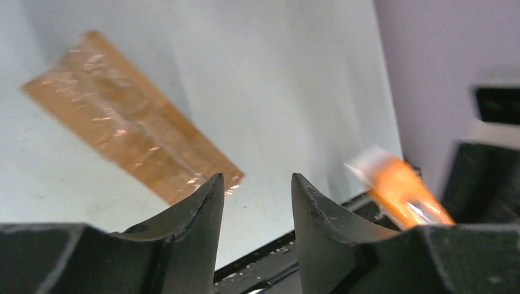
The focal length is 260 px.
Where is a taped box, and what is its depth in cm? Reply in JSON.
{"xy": [127, 130], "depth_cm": 23.5}
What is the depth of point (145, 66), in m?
0.404
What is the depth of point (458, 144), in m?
0.213
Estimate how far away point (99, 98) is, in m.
0.226
